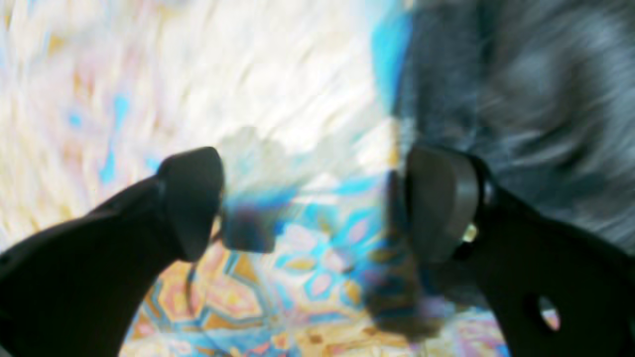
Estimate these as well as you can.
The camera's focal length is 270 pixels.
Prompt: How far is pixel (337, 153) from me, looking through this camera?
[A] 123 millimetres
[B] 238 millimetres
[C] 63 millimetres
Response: [A]

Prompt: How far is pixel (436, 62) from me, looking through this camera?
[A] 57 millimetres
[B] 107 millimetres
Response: [B]

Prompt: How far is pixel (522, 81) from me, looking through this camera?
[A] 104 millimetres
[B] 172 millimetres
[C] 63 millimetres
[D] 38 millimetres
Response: [A]

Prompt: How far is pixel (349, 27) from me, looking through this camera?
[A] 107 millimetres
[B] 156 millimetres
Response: [A]

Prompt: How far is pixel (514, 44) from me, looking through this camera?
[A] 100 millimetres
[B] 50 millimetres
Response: [A]

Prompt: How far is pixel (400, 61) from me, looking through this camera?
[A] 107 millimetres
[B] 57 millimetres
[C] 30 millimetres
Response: [A]

